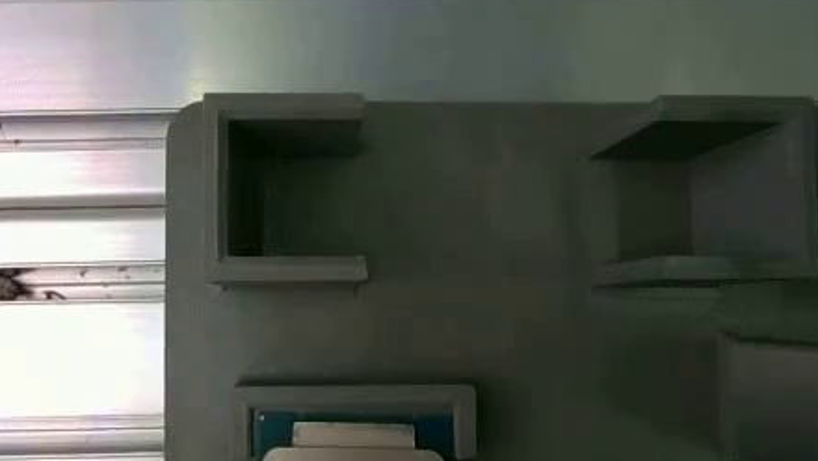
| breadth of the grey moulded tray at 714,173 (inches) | 1.8 |
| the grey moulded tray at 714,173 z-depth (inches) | 6.9 |
